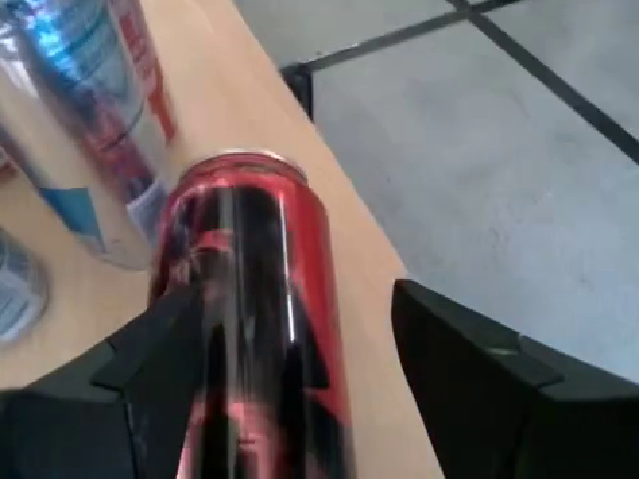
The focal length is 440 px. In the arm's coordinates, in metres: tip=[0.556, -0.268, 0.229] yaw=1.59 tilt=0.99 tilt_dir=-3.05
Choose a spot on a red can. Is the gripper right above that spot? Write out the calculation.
Red can: at (255, 290)
Where the gripper would land: (298, 312)
Offset right in the picture ~ -0.011 m
Offset up in the picture ~ 0.004 m
Picture right, in the arm's axes = (cos(yaw), sin(yaw)) = (cos(1.59), sin(1.59)) = (-0.019, 1.000)
Picture up, in the arm's axes = (-sin(yaw), cos(yaw)) = (-1.000, -0.019)
Move = offset right * picture right + offset up * picture up = -0.011 * (-0.019, 1.000) + 0.004 * (-1.000, -0.019) = (-0.004, -0.011) m
New position = tip + move = (0.556, -0.268) + (-0.004, -0.011) = (0.552, -0.279) m
Length of the move = sqrt((-0.004)**2 + (-0.011)**2) = 0.012 m
Lined up (within 0.02 m)? 0.012 < 0.02, so yes
